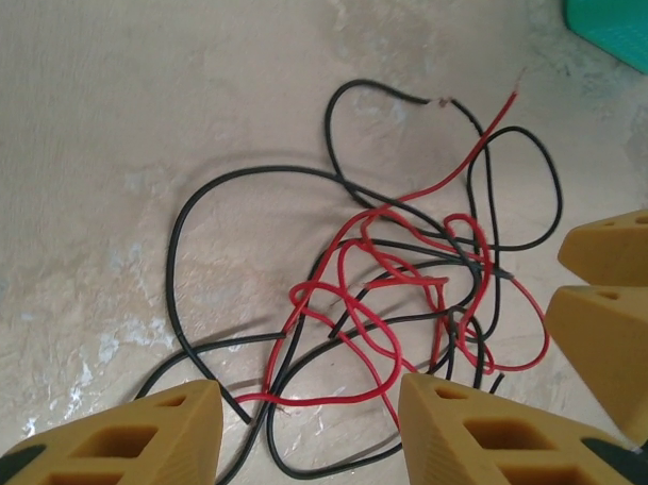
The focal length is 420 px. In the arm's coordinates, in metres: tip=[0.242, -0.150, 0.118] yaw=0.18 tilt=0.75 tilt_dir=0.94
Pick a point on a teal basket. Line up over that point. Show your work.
Teal basket: pixel (609, 17)
Spot straight below the gripper: (176, 329)
Gap right in the picture ≈ 0.323 m
Gap up in the picture ≈ 0.222 m
Picture right, in the arm's axes = (cos(yaw), sin(yaw)) = (cos(0.18), sin(0.18)) = (0.984, 0.179)
Picture up, in the arm's axes = (-sin(yaw), cos(yaw)) = (-0.179, 0.984)
Move = gap right · picture right + gap up · picture up = 0.323 · (0.984, 0.179) + 0.222 · (-0.179, 0.984) = (0.278, 0.276) m
New position = tip + move = (0.242, -0.150) + (0.278, 0.276) = (0.520, 0.126) m
Length of the move = √(0.278² + 0.276²) = 0.392 m
Lined up already (within 0.02 m)? 0.392 ≥ 0.02, so no
